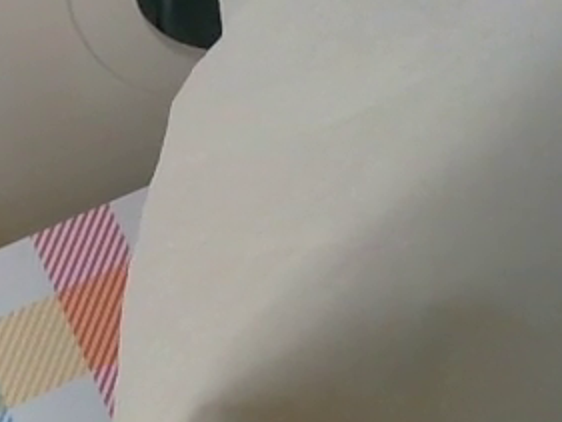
Is point (x=163, y=11) less than 4.7 ft away from where the picture was taken?

no

what depth is point (x=105, y=67) at
[feet]

around 8.6 ft

does point (x=53, y=241) sit closer to the lens than point (x=65, y=113) does

yes

Does point (x=87, y=253) lie farther from the camera than point (x=61, y=207)?

no

